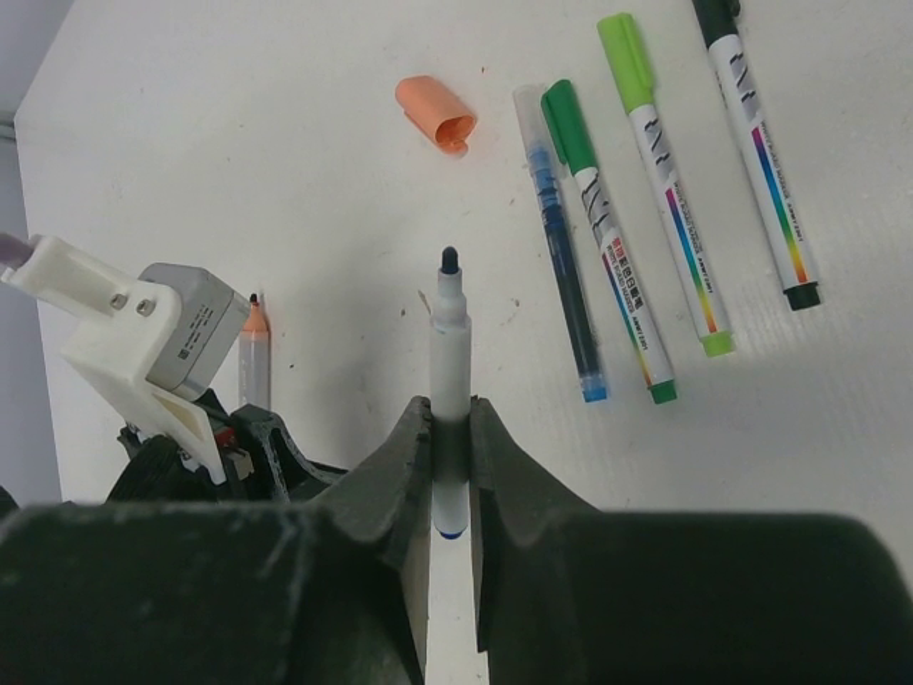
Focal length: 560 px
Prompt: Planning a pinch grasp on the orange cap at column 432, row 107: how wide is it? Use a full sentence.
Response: Measured across, the orange cap at column 432, row 107 comes to 1 inch.

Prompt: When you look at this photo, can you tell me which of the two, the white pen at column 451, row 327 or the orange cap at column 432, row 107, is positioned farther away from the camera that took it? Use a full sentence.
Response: In this photo, of the white pen at column 451, row 327 and the orange cap at column 432, row 107, the more distant one is the orange cap.

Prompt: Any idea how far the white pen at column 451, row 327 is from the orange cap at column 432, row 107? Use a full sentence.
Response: The white pen at column 451, row 327 and the orange cap at column 432, row 107 are 7 inches apart.

